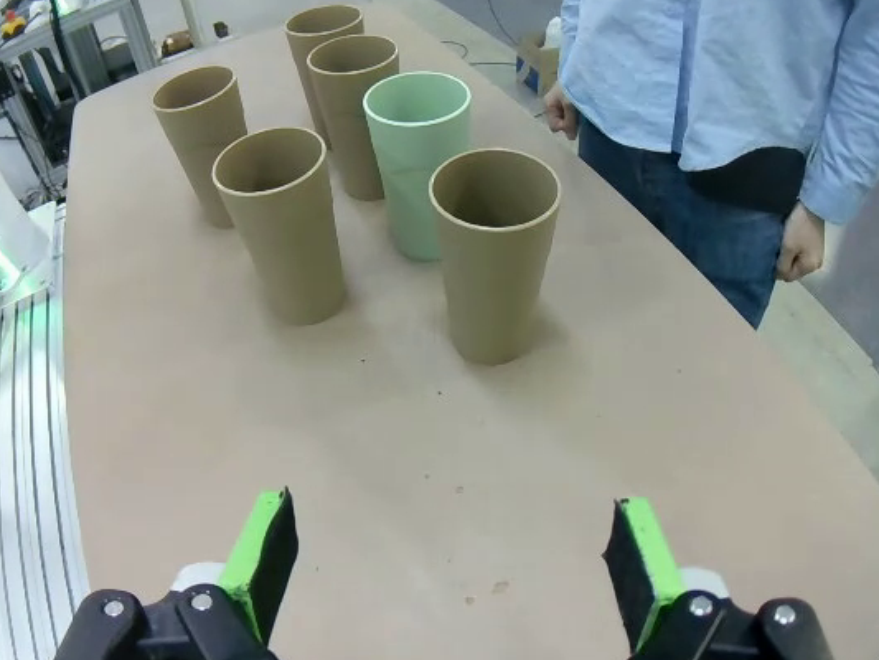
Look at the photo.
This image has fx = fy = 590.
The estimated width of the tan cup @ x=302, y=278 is 74 mm.
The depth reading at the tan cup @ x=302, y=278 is 478 mm.
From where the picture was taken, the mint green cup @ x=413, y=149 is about 452 mm away.
